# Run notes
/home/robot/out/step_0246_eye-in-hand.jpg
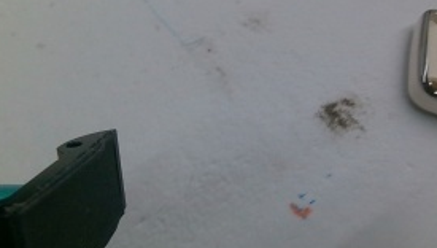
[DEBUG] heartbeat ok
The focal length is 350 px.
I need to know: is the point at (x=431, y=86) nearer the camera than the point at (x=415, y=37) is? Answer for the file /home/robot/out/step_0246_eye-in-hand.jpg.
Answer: yes
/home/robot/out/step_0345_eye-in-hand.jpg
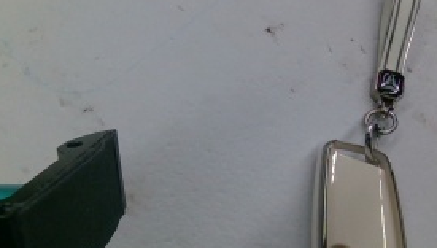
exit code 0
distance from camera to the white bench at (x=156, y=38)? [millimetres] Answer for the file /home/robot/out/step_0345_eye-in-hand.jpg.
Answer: The camera is 211 millimeters from the white bench at (x=156, y=38).
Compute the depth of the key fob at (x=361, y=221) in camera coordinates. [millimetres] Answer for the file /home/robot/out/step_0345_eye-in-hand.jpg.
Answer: 149 millimeters, roughly.
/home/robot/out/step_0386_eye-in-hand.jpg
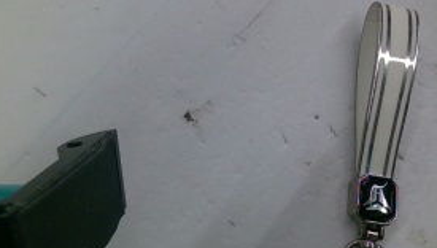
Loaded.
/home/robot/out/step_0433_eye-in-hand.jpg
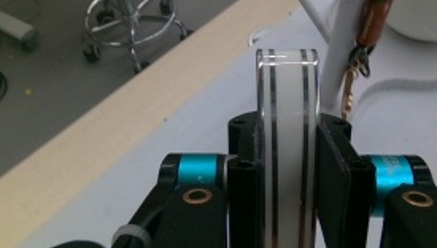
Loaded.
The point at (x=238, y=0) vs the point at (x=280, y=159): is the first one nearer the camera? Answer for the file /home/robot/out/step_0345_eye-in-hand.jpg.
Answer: no
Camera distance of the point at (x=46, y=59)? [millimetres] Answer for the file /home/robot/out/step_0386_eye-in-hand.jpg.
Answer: I'd say 143 millimeters.
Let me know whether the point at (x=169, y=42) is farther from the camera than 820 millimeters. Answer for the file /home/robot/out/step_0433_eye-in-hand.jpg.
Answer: yes
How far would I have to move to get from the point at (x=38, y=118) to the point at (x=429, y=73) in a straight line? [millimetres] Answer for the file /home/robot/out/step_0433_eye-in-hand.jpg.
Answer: The distance is about 1180 millimeters.
